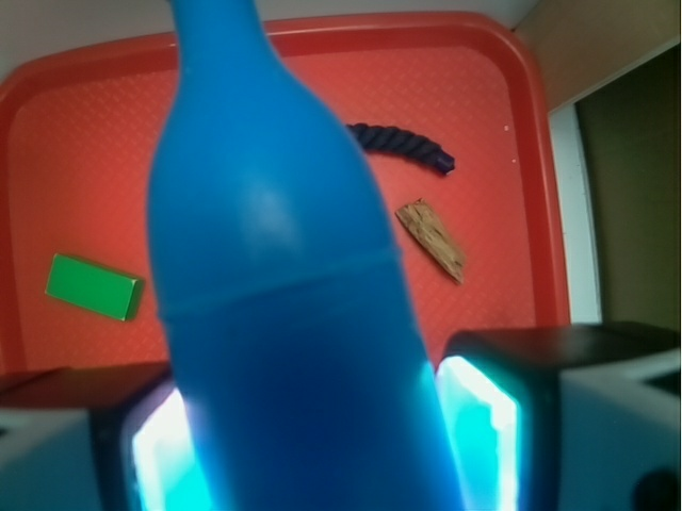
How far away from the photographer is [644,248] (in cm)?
22.8

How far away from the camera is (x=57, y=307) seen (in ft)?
0.786

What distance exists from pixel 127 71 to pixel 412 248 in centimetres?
24.2

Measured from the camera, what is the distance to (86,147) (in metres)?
0.241

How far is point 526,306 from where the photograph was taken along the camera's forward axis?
257mm

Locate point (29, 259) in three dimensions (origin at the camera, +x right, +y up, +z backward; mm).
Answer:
(-213, 1, -239)

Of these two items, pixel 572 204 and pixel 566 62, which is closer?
pixel 566 62

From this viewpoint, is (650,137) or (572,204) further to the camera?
(572,204)

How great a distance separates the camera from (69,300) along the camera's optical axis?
231 millimetres

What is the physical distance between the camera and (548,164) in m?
0.245

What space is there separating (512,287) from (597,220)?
0.096 m

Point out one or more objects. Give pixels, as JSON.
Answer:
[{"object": "blue bottle", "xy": [278, 267]}]

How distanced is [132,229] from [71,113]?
9.9 cm

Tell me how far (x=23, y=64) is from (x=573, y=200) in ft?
1.424

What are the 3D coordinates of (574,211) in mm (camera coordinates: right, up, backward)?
(199, 39, -268)

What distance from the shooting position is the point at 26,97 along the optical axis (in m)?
0.239

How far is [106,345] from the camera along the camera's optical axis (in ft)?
0.790
